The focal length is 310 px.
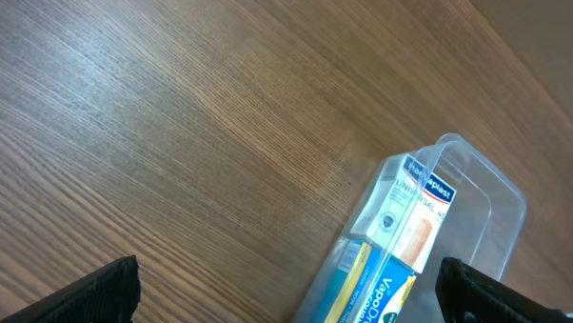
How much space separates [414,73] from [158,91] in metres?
0.320

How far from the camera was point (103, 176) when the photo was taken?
279 mm

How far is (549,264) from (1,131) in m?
0.704

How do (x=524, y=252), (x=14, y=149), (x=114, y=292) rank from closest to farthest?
1. (x=114, y=292)
2. (x=14, y=149)
3. (x=524, y=252)

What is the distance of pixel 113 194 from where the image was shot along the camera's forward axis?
28.0 cm

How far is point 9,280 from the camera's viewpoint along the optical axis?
0.823 feet

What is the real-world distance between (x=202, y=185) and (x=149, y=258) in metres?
0.082

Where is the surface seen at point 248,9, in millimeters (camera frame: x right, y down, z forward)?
(-42, -168, 341)

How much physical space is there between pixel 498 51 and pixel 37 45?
0.587 meters

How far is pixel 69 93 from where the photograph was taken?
0.276 meters

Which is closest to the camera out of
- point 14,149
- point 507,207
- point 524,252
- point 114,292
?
point 114,292

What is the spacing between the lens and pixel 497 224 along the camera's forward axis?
32.7 cm

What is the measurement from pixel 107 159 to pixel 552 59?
2.235 feet

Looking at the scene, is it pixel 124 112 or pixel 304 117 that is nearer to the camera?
pixel 124 112

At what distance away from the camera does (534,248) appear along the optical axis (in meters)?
0.460

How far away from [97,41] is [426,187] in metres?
0.363

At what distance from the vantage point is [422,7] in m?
0.428

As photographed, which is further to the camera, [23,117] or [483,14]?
[483,14]

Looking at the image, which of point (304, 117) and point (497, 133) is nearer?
point (304, 117)

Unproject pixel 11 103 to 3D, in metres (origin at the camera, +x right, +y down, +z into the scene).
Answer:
(-0.232, -0.049, 0.261)

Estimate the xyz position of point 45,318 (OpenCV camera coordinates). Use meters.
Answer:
(-0.048, 0.031, 0.061)

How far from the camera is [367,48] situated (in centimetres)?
39.0

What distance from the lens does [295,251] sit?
0.333m
